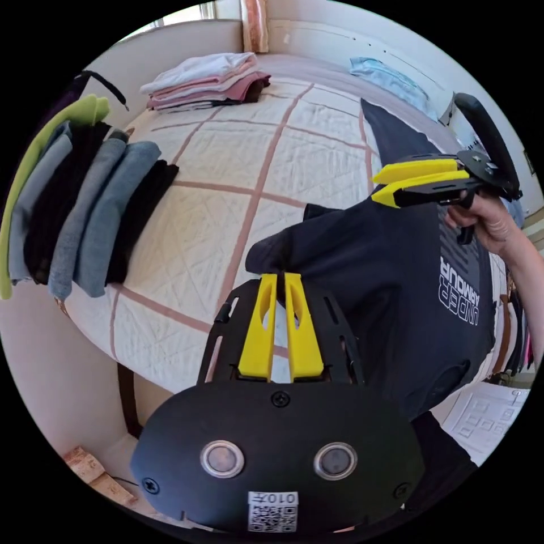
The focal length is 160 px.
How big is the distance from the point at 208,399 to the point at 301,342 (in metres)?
0.05

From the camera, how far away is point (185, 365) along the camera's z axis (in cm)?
17.5

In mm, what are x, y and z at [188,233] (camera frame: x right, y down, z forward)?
(-122, -62, 206)

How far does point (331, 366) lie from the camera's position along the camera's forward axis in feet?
0.20

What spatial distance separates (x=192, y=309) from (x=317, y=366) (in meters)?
0.17

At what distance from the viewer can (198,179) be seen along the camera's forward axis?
224 mm

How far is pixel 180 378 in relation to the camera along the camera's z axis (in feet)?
0.56

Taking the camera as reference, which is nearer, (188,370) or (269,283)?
(269,283)

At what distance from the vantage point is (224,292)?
0.630 ft

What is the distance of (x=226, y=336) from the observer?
0.244 feet

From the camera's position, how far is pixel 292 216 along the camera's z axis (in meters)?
0.21

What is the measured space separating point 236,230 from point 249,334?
0.543 feet

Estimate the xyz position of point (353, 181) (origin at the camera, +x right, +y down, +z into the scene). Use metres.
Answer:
(0.141, -0.166, 0.227)

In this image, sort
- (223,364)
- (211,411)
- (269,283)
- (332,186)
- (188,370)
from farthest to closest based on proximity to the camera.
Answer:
(332,186) → (188,370) → (269,283) → (223,364) → (211,411)

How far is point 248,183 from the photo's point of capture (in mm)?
223

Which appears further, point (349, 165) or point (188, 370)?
point (349, 165)

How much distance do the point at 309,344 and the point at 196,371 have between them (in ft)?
0.60

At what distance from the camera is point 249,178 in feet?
0.74

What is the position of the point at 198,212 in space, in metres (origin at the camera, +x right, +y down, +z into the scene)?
(-0.113, -0.097, 0.213)

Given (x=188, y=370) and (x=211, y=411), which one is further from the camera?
(x=188, y=370)

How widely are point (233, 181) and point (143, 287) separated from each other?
0.22 meters

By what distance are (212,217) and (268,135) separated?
21.6 cm

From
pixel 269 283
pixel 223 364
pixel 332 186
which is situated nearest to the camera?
pixel 223 364
